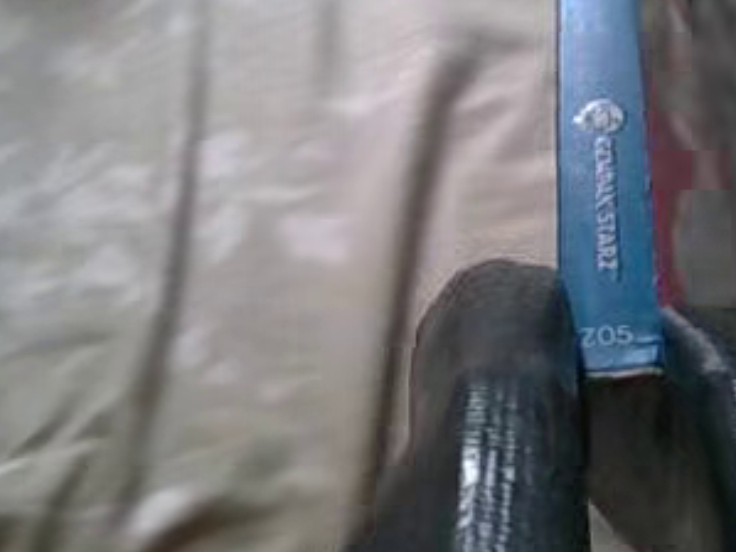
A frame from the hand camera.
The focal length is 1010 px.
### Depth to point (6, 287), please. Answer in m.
Point (6, 287) sits about 0.46 m away.

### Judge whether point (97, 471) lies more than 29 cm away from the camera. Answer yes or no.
yes

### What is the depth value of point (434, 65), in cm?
54 cm, roughly.

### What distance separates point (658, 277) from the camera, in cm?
Around 10 cm.

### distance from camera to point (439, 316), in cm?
Approximately 10 cm.

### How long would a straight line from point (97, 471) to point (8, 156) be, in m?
0.19 m or so.

